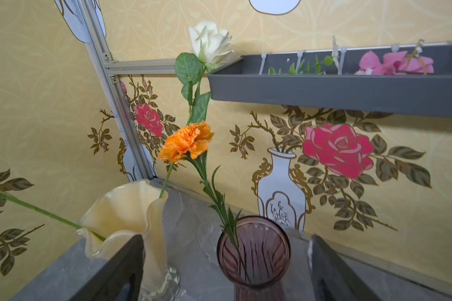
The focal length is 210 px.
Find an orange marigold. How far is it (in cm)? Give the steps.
Position in the image: (192, 138)
Edges: (164, 160), (210, 128)
Size in pixels = √((210 - 164)² + (160 - 128)²) = 56 px
Real size ≈ 7.0 cm
Distance = focal length · real size / size in pixels = 210 · 7.0 / 56 = 26.2 cm
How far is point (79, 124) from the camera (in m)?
0.630
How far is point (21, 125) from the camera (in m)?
0.517
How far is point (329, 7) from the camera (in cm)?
32.9
